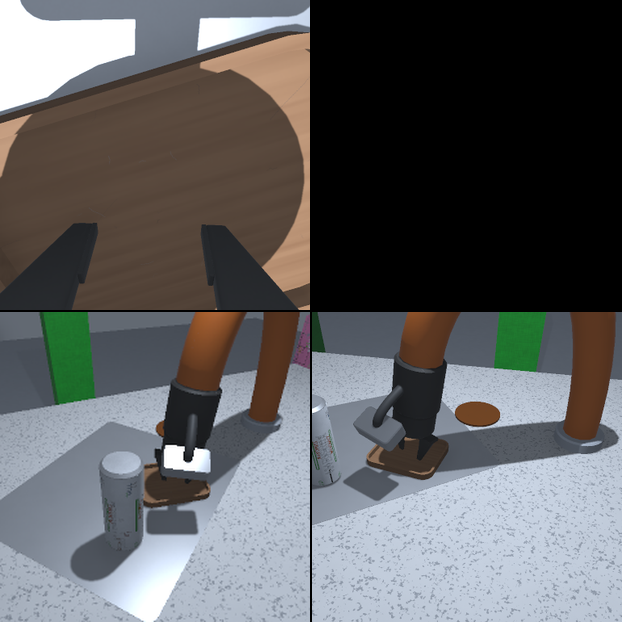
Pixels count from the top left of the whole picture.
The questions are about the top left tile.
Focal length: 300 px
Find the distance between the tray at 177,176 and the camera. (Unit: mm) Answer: 93
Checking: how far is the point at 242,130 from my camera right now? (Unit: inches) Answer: 3.5
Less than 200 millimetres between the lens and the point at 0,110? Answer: yes
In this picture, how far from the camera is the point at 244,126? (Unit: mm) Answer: 88
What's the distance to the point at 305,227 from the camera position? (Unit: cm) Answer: 10.6
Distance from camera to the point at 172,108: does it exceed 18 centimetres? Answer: no
